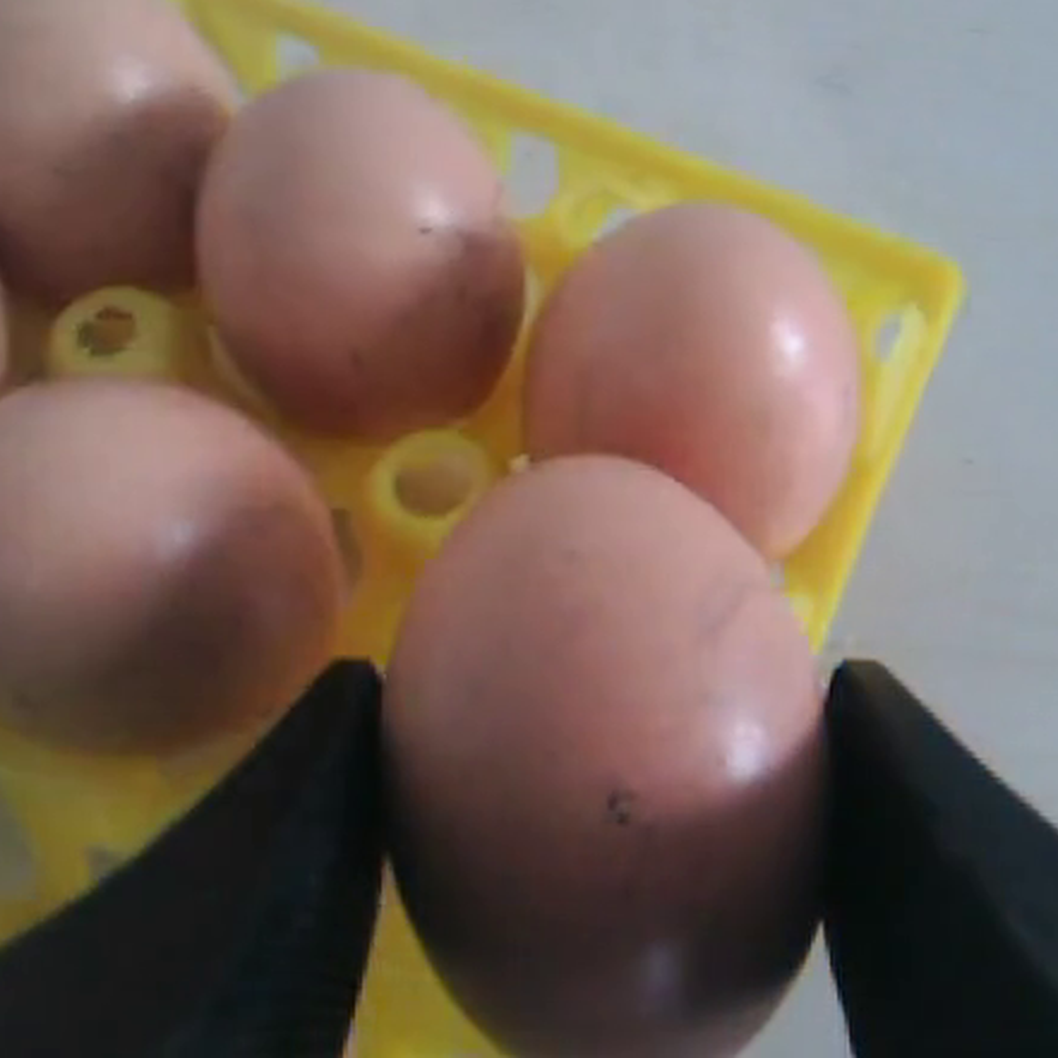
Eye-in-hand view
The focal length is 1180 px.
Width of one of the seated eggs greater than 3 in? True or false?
False.

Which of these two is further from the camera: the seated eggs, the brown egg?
Comparing the seated eggs with the brown egg, the object at greater depth is the seated eggs.

